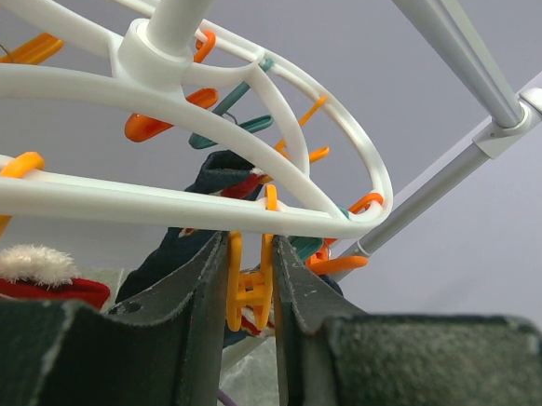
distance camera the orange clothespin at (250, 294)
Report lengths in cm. 15.9 centimetres
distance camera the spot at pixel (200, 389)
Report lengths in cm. 9.4 centimetres
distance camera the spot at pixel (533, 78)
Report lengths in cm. 71.1 centimetres
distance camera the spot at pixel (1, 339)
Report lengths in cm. 3.2 centimetres
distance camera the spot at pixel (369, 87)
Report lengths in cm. 58.2 centimetres
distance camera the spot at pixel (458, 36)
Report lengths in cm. 18.0 centimetres
